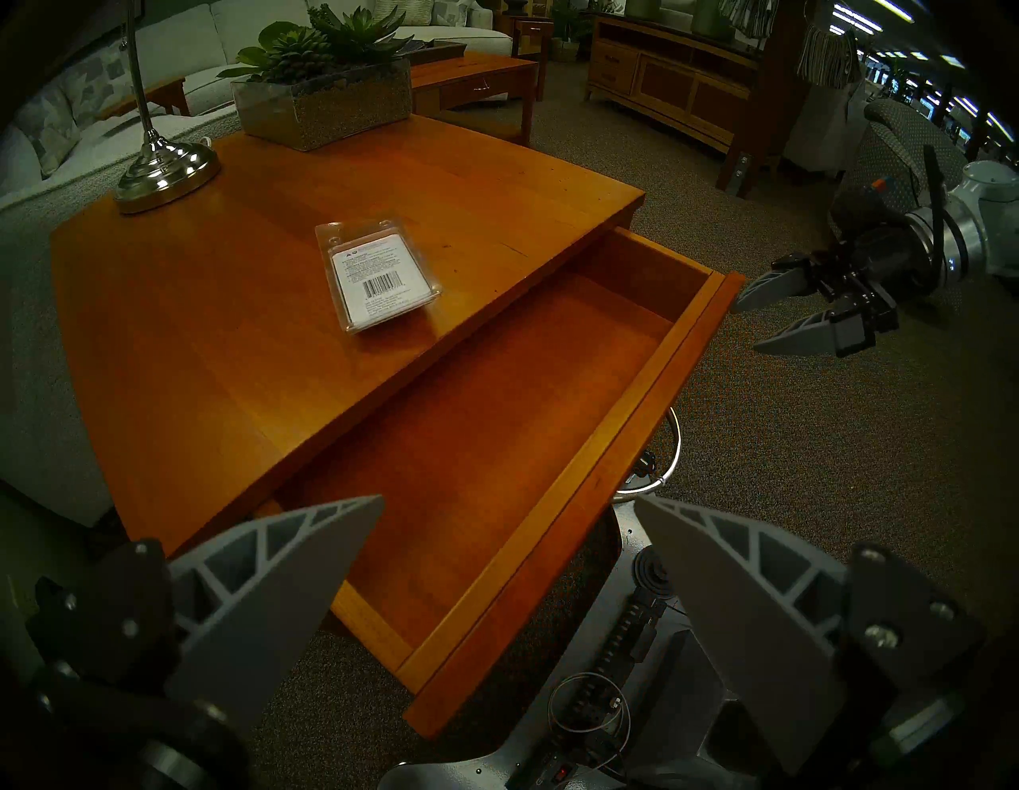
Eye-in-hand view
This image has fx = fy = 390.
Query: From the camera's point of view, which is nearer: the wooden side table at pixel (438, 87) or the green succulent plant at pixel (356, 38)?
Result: the green succulent plant
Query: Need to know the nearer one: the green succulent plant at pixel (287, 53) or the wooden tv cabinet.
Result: the green succulent plant
